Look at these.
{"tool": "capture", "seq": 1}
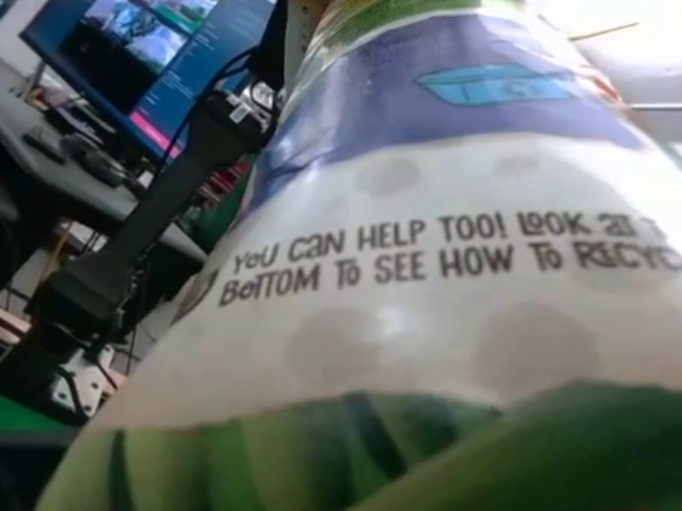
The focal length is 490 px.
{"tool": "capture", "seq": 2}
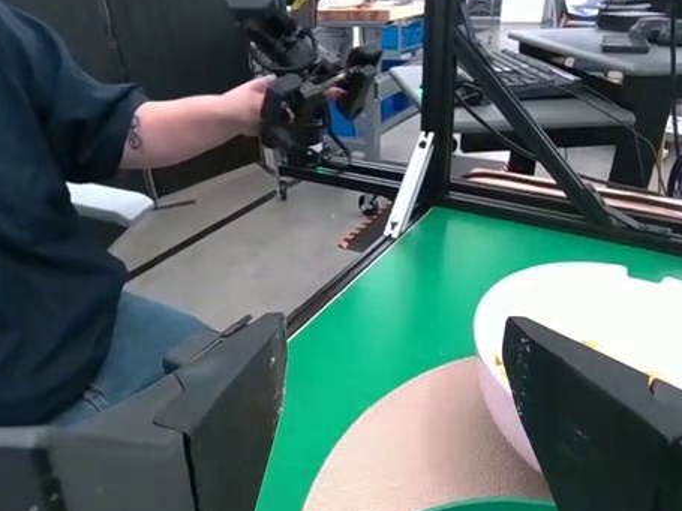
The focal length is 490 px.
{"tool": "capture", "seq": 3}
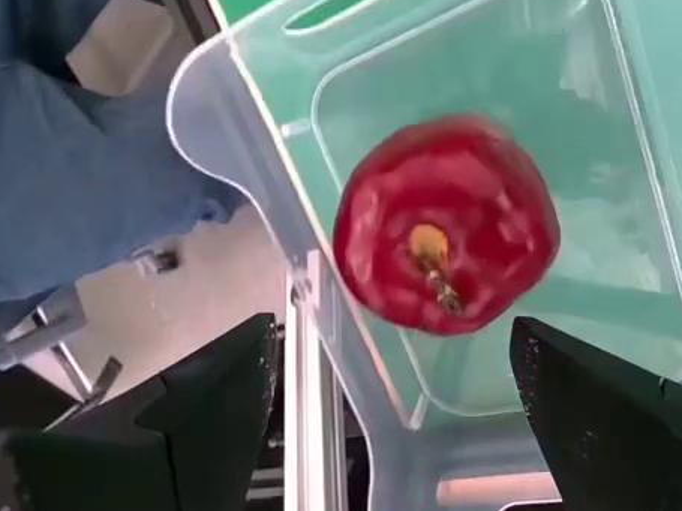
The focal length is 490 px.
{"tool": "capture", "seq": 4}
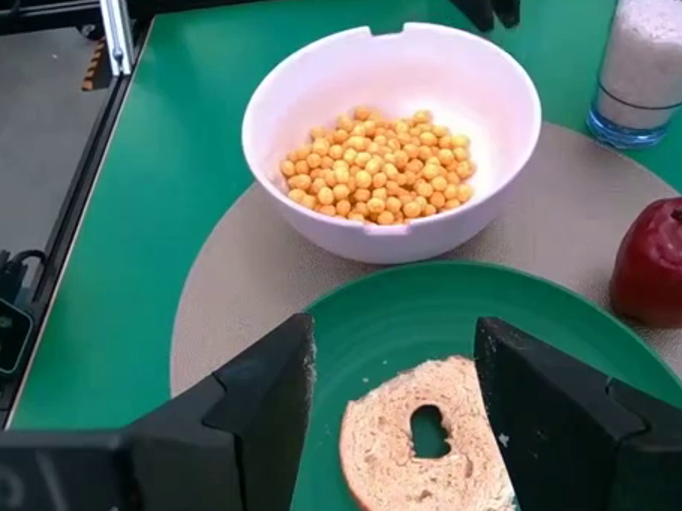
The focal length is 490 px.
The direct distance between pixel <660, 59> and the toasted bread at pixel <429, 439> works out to 0.281 meters.
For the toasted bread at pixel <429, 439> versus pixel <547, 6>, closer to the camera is the toasted bread at pixel <429, 439>.
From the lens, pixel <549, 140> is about 0.394 meters away.
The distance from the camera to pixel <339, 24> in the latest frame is 0.526 meters.
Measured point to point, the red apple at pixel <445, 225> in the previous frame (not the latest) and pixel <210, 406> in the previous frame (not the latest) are 0.075 meters apart.
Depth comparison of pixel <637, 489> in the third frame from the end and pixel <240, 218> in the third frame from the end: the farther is pixel <240, 218> in the third frame from the end.
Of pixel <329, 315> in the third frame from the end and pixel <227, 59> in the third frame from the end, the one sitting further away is pixel <227, 59> in the third frame from the end.
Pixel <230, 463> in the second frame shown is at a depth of 0.075 meters.
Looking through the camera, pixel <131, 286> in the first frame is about 0.556 meters away.
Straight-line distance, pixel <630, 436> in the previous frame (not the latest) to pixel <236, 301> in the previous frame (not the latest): 1.068 meters.
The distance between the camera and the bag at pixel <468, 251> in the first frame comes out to 0.062 meters.
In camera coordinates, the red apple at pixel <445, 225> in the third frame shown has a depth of 0.122 meters.
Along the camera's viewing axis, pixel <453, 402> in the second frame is 0.381 meters out.
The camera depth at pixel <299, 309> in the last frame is 0.339 meters.
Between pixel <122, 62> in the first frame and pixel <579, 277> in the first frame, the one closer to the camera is pixel <579, 277> in the first frame.
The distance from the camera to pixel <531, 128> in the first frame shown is 0.075 meters.
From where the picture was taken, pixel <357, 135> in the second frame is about 2.536 meters away.
